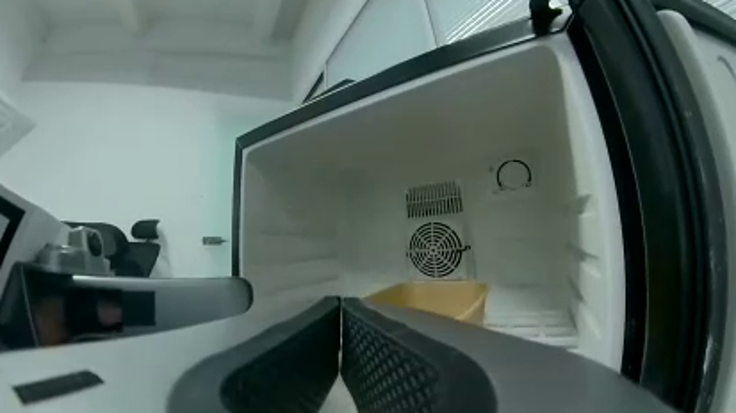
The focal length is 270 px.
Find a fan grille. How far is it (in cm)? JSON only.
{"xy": [435, 244], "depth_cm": 37.7}
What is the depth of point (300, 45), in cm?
269.0
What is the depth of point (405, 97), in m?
0.228
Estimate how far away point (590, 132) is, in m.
0.133
